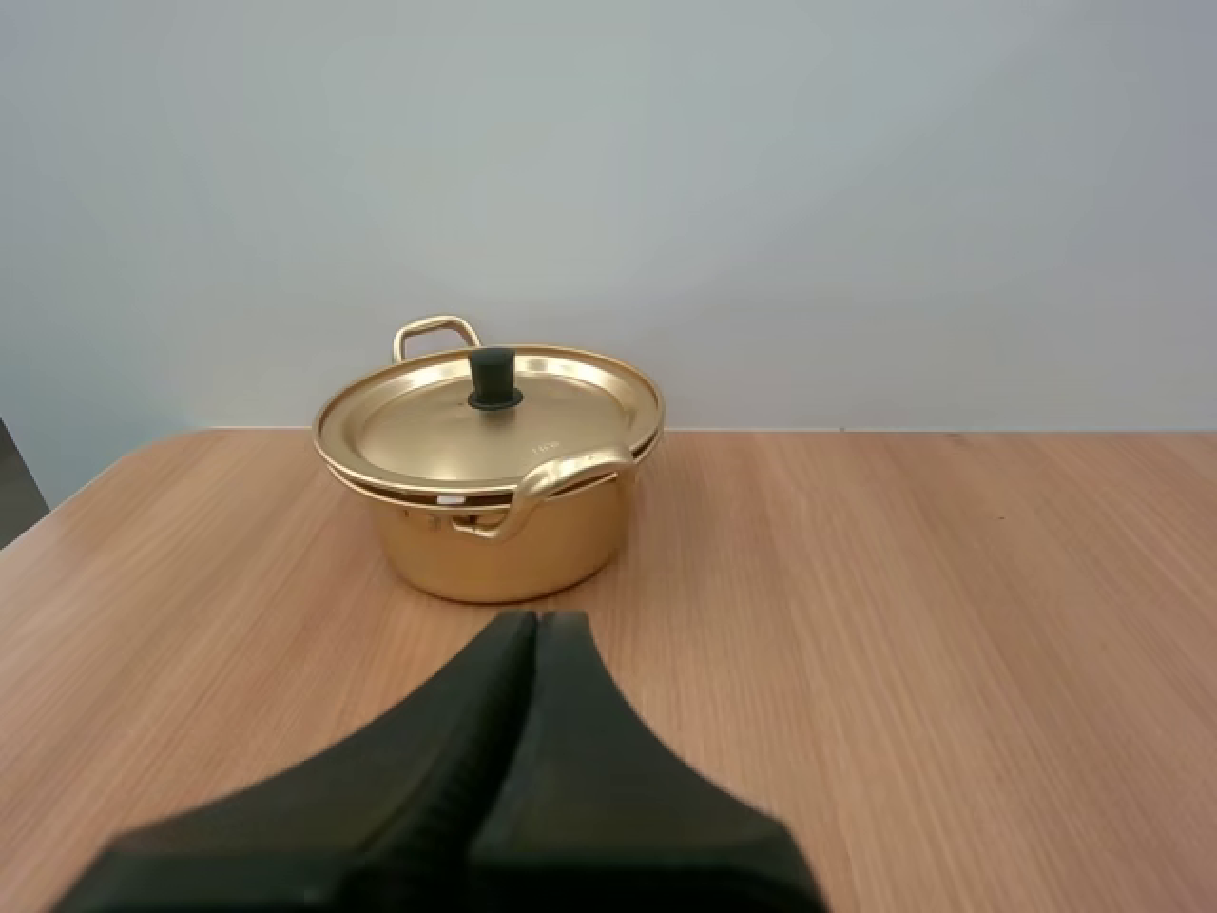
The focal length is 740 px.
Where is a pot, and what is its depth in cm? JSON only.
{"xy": [491, 461], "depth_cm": 31.6}
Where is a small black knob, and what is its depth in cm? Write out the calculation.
Location: (491, 366)
Edges: (495, 349), (495, 409)
Apparent span = 409 - 349 = 60 px
True span ≈ 3.0 cm
Distance = focal length · true span / apparent span = 740 · 3.0 / 60 = 37.0 cm
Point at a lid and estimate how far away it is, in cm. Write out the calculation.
Location: (445, 423)
Edges: (316, 421), (660, 421)
Apparent span = 660 - 316 = 344 px
True span ≈ 16.5 cm
Distance = focal length · true span / apparent span = 740 · 16.5 / 344 = 35.5 cm
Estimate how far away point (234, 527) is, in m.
0.41
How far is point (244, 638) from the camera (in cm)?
33.5
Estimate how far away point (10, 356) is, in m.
0.50
